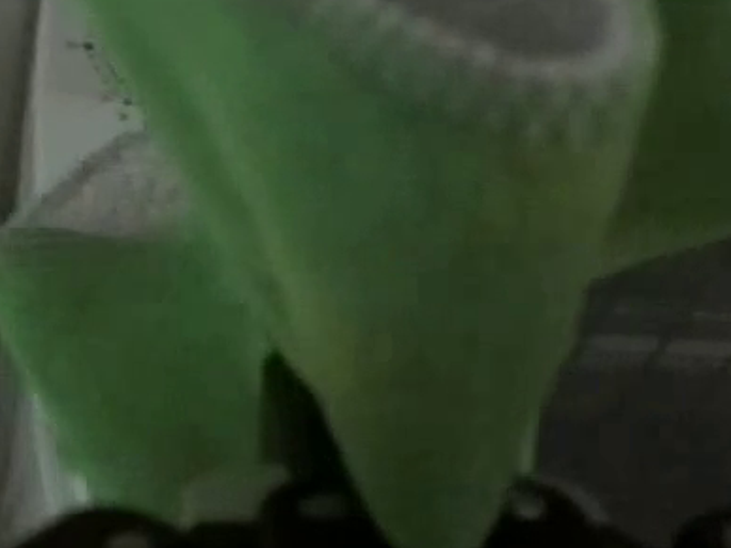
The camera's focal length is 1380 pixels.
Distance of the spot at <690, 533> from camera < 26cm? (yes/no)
Yes

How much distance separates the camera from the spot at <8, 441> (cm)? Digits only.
41.5

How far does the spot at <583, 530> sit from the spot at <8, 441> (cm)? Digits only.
31.4

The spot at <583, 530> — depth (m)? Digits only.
0.130

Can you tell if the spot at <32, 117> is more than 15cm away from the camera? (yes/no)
Yes

